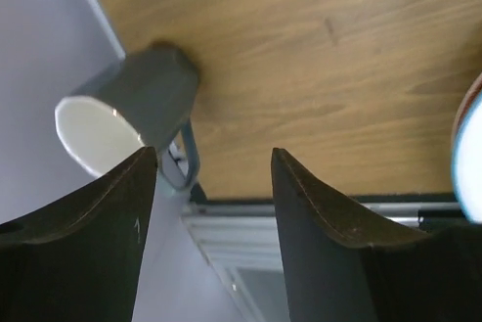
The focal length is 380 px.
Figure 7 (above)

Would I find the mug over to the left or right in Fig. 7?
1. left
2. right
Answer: 1. left
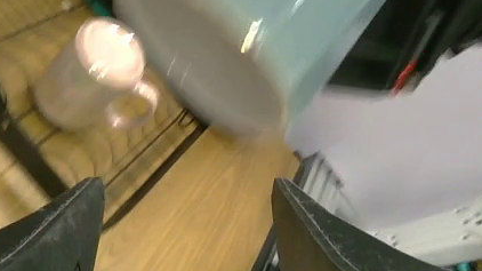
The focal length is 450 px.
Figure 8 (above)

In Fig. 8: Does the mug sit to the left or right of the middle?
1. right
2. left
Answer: 2. left
